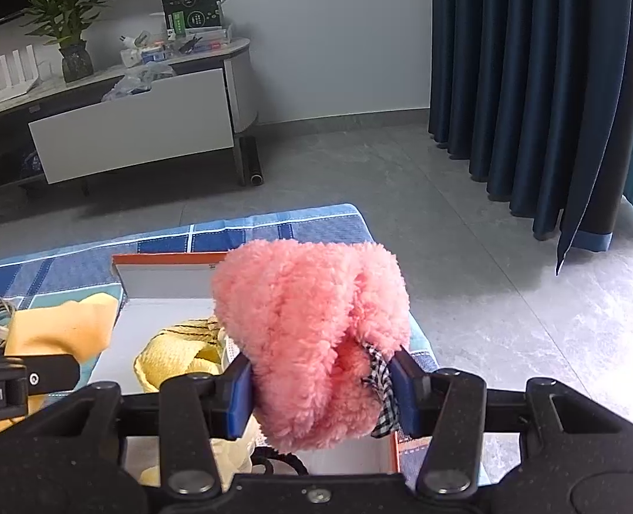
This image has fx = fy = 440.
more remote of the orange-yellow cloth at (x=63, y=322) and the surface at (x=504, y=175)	The surface at (x=504, y=175).
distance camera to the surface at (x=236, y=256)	146 mm.
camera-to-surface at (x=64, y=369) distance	171 mm.
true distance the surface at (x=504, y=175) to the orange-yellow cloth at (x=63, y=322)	1209 mm.
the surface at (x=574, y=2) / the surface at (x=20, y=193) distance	1826 mm.
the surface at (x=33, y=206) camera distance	1428 mm.
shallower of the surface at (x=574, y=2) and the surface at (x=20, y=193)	The surface at (x=574, y=2).
